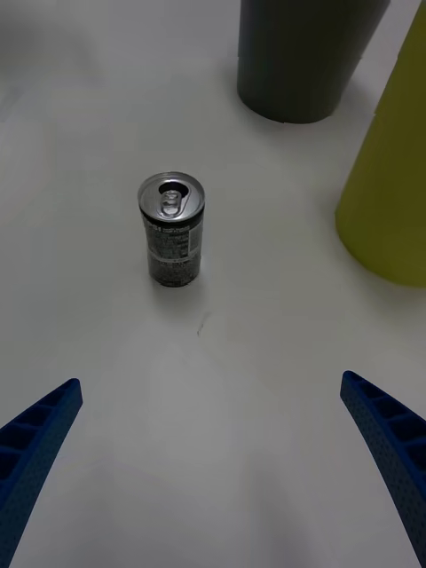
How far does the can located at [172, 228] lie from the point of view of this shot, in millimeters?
around 265 mm
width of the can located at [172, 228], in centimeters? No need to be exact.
around 5 cm
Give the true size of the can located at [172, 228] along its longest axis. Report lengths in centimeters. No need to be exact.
around 11 cm
